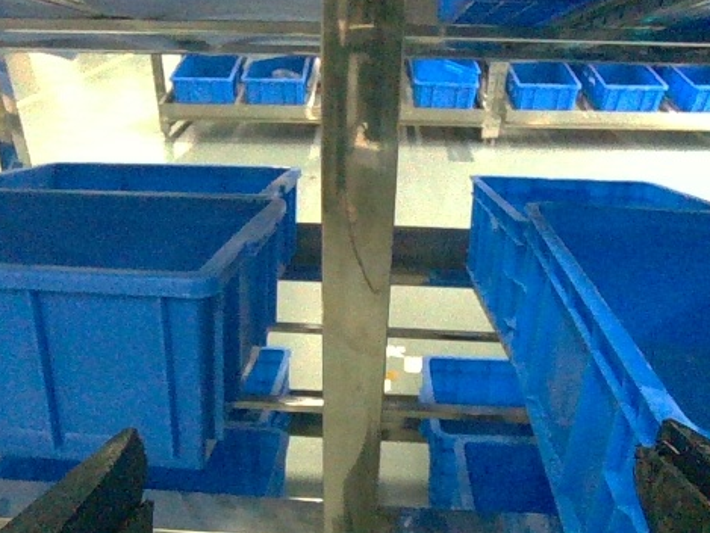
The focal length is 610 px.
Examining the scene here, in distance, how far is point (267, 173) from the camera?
3.457 feet

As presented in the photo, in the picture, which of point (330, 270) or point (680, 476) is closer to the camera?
point (680, 476)

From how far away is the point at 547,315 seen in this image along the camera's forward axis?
0.546 meters

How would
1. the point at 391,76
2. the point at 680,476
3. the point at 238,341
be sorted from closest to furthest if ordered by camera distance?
the point at 680,476, the point at 391,76, the point at 238,341

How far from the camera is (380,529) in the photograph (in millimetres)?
442

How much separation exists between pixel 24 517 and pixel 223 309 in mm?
440

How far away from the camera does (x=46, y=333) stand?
448 mm

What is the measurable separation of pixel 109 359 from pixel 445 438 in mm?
675

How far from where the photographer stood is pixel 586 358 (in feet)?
1.393

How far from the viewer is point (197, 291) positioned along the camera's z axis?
1.404 feet

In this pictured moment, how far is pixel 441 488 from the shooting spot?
100.6cm

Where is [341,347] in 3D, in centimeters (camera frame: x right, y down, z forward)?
(-0.8, 4.8, 35.7)

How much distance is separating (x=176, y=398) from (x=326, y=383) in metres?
0.153

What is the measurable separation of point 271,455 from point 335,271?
29.63 inches

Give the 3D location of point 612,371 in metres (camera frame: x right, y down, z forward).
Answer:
(0.159, 0.066, 0.378)

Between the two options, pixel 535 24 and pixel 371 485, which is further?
pixel 535 24

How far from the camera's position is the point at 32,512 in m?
0.074
